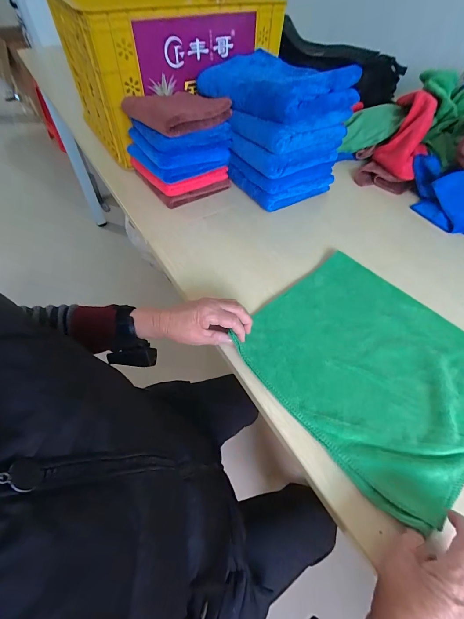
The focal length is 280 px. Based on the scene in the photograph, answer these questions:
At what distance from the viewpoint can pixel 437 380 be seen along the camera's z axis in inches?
15.89

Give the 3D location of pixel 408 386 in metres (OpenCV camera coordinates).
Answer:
(0.249, 0.108, 0.400)

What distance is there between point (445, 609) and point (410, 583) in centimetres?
2.5

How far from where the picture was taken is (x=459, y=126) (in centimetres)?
72.4

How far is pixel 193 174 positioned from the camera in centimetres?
62.2

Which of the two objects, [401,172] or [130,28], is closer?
[130,28]

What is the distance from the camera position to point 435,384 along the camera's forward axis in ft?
1.312

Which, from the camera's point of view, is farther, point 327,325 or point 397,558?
point 327,325

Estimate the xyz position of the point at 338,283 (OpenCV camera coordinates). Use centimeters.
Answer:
(19.0, -4.7, 50.7)

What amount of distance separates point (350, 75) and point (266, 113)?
0.542 feet

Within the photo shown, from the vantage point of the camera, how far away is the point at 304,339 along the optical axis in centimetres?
44.1

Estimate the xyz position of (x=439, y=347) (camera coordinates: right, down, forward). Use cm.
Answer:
(32.5, 5.9, 44.4)

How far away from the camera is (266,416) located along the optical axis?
38.4cm

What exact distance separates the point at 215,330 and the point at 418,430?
29.7cm

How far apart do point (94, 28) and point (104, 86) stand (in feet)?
0.328

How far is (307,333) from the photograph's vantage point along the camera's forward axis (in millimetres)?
446

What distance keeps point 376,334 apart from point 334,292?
98mm

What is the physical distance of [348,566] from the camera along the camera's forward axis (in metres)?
0.786

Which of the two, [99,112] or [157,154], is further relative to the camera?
[99,112]

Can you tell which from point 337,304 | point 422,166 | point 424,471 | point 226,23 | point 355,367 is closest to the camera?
point 424,471

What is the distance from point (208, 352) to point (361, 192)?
1.825 ft

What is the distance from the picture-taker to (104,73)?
62.4 cm

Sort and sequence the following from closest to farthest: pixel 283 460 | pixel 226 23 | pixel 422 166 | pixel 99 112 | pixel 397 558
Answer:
pixel 397 558 < pixel 226 23 < pixel 422 166 < pixel 99 112 < pixel 283 460
